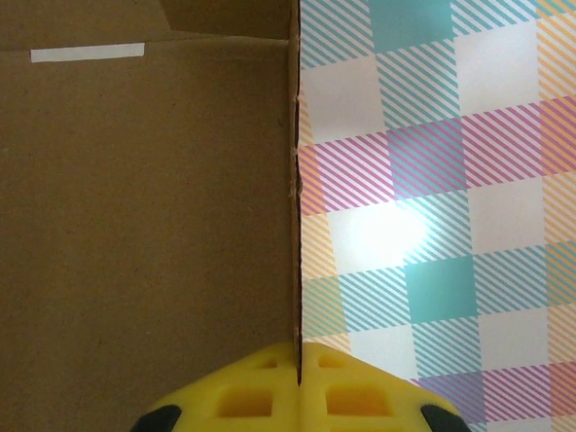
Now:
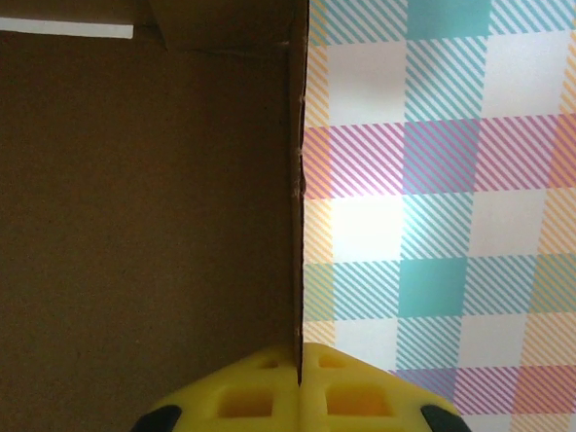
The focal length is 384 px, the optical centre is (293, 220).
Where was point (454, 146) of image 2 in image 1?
[439, 147]
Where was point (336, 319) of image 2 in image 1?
[349, 331]
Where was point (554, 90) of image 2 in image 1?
[530, 79]
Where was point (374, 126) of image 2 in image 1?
[357, 138]
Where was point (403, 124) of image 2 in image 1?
[385, 132]
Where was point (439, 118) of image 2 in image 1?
[419, 122]
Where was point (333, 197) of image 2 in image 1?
[327, 210]
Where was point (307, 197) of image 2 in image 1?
[303, 209]
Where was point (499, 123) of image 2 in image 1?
[480, 118]
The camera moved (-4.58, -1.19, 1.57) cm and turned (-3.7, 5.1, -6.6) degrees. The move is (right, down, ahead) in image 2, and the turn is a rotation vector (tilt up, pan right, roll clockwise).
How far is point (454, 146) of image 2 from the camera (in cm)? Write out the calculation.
Same point in image 1: (439, 147)
Lens distortion: small
Corrected for the turn = (439, 147) rotated by (3.7, -5.1, 6.6) degrees = (411, 139)
Parallax in x = 411 - 454 = -43 px
Pixels from centre = 411 - 293 = 118 px
Depth = (focal length * move right - pixels from centre * move ahead) / parallax = (384 * (-4.58) - 118 * 1.57) / (-43) = (-1758.72 - 185.26) / (-43) = -1943.98 / (-43) = 45.2 cm
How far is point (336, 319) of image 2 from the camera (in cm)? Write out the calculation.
Same point in image 1: (349, 331)
Lens distortion: small
Corrected for the turn = (349, 331) rotated by (3.7, -5.1, 6.6) degrees = (303, 307)
Parallax in x = 303 - 336 = -33 px
Pixels from centre = 303 - 293 = 10 px
Depth = (focal length * move right - pixels from centre * move ahead) / parallax = (384 * (-4.58) - 10 * 1.57) / (-33) = (-1758.72 - 15.7) / (-33) = -1774.42 / (-33) = 53.8 cm
